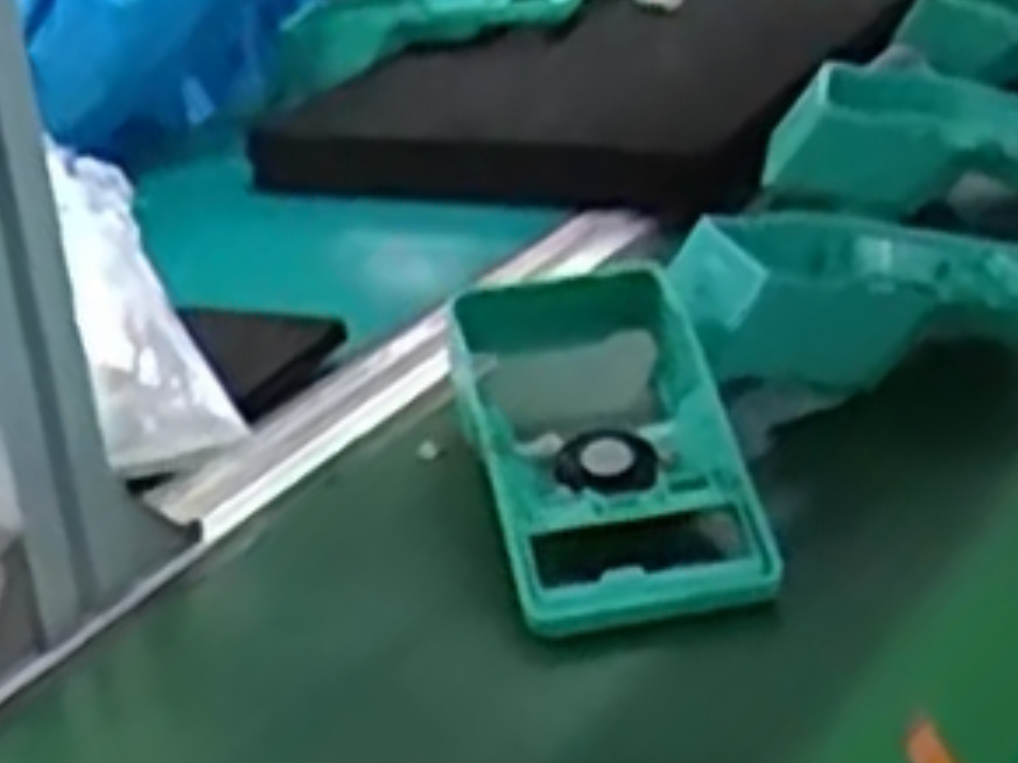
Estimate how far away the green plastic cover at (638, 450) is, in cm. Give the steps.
Edges: (559, 279), (661, 621)
Real size ~ 11.8 cm
Apparent size = sqrt((661 - 559)**2 + (621 - 279)**2) = 357 px
Focal length ~ 2110 px
Depth = focal length * real size / apparent size = 2110 * 11.8 / 357 = 69.7 cm
